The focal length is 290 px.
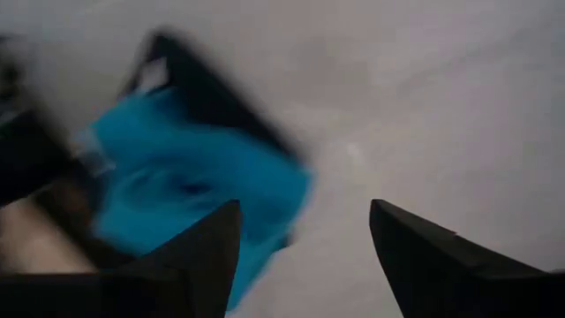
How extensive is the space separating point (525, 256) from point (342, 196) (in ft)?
0.67

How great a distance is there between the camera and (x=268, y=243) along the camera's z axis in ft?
0.75

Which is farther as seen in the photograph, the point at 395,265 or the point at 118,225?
the point at 118,225

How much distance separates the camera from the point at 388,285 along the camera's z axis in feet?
1.03

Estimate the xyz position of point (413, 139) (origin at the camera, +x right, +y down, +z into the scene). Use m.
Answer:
(0.115, -0.020, 0.255)

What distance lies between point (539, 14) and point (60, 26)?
384mm

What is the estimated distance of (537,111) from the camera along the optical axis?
239mm

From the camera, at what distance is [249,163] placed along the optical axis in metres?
0.22

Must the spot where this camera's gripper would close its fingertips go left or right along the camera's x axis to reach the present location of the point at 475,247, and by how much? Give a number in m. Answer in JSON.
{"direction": "right", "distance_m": 0.035}

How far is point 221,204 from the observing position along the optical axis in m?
0.21

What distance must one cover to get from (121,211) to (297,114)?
0.518ft

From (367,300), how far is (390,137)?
0.633ft

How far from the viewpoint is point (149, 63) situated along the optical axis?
0.25m

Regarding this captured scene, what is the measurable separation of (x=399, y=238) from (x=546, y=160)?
26.6 cm

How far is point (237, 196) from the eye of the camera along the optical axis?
21.8 cm

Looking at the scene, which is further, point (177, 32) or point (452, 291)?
point (177, 32)

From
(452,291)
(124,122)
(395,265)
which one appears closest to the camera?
(452,291)

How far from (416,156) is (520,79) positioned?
0.10m

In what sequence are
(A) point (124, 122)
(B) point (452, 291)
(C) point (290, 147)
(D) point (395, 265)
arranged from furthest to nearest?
1. (C) point (290, 147)
2. (A) point (124, 122)
3. (D) point (395, 265)
4. (B) point (452, 291)

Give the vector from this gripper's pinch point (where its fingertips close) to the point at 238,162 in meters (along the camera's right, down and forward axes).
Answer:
(-0.045, -0.018, 0.107)

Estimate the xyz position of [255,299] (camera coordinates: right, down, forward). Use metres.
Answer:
(-0.034, 0.161, 0.334)

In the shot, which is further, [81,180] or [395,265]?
[81,180]

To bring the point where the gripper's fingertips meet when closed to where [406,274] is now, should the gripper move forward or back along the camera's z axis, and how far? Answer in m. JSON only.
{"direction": "back", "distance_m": 0.030}

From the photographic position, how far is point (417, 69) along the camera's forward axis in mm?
234

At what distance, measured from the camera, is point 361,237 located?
29.5 cm

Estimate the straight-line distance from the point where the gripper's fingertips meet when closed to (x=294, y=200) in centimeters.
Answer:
12.3

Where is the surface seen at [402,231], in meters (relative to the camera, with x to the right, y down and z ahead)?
(0.033, 0.020, 0.081)
